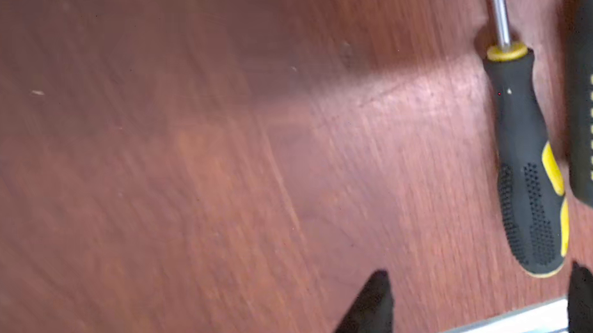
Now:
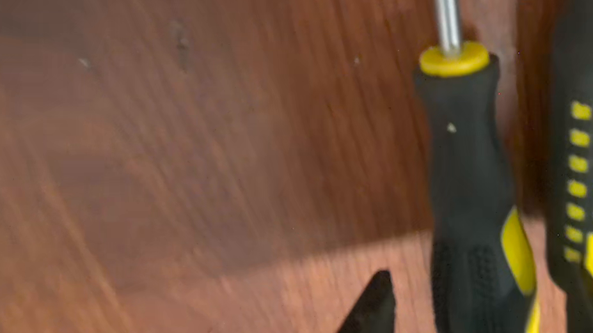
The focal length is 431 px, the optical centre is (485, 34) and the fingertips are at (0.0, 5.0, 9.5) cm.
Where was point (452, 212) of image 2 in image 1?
[511, 144]
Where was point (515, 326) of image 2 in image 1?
[554, 216]
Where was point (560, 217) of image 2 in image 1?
[587, 150]
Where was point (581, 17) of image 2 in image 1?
[583, 23]
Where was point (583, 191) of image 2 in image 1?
out of view
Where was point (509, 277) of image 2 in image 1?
[549, 182]
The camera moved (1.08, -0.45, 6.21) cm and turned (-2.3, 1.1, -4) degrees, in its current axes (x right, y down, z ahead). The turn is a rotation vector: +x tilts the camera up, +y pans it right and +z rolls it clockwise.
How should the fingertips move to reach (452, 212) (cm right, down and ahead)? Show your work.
Same point in image 1: (511, 144)
Lens distortion: small
Corrected for the turn = (511, 144) rotated by (2.3, -1.1, 4) degrees = (495, 127)
Shift in y = 127 - 212 = -85 px
Pixels from centre = 127 - 34 = 93 px
Depth = (focal length * move down - pixels from centre * move ahead) / shift = (431 * (-0.45) - 93 * 6.21) / (-85) = (-193.95 - 577.53) / (-85) = -771.48 / (-85) = 9.1 cm
Right of the camera ≈ -0.7 cm
Down from the camera ≈ 3.5 cm
From the fingertips = (right, down, depth) - fingertips = (-0.7, 3.5, 9.1) - (0.0, 5.0, 9.5) = (-0.7, -1.5, -0.4) cm
Between the fingers? maybe
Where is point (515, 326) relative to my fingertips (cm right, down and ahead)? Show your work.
Same point in image 1: (554, 216)
Lens distortion: small
Corrected for the turn = (554, 216) rotated by (2.3, -1.1, 4) degrees = (532, 199)
Shift in y = 199 - 326 = -127 px
Pixels from centre = 199 - 34 = 165 px
Depth = (focal length * move down - pixels from centre * move ahead) / shift = (431 * (-0.45) - 165 * 6.21) / (-127) = (-193.95 - 1024.65) / (-127) = -1218.6 / (-127) = 9.6 cm
Right of the camera ≈ 0.7 cm
Down from the camera ≈ 6.1 cm
From the fingertips = (right, down, depth) - fingertips = (0.7, 6.1, 9.6) - (0.0, 5.0, 9.5) = (0.7, 1.1, 0.1) cm
Between the fingers? yes
